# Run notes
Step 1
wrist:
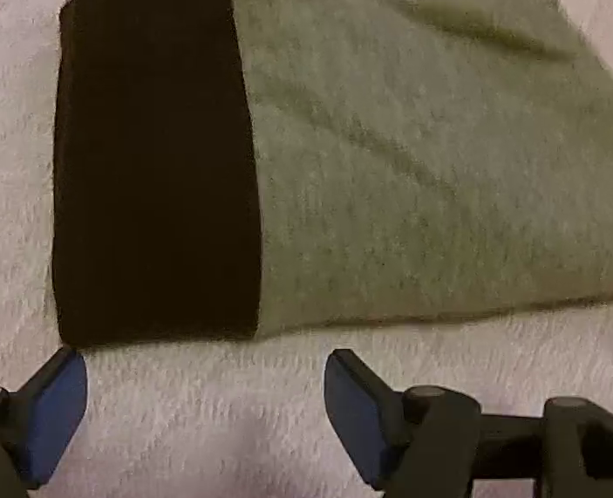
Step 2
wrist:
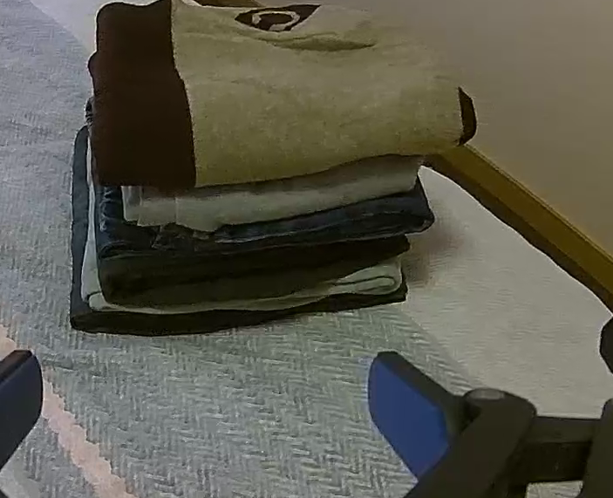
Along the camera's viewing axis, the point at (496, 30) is 156.5 centimeters out.
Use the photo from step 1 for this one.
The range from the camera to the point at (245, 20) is 25.4 centimeters.
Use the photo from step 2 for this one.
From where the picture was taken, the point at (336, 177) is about 51.8 centimeters away.
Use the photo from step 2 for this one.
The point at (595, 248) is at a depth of 163.3 centimeters.
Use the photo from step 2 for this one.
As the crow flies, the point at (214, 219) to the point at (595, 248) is 142.8 centimeters.
